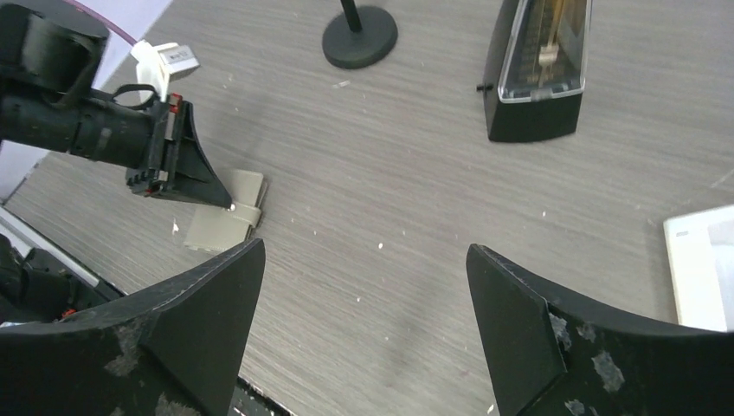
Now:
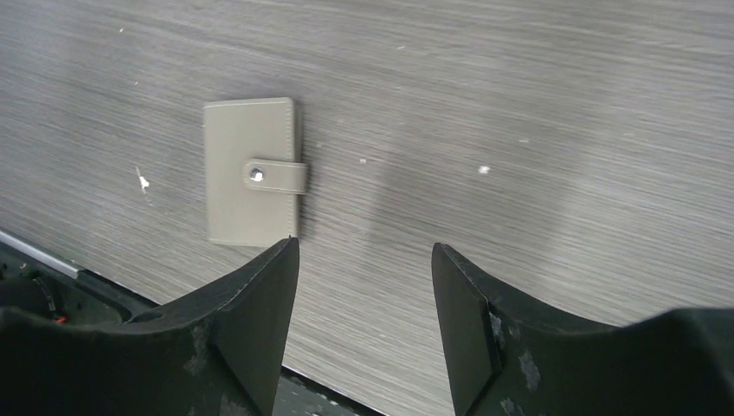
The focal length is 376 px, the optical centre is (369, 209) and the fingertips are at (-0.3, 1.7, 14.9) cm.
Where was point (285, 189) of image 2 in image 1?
[244, 219]
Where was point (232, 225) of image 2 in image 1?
[205, 234]
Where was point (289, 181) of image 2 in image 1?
[248, 216]
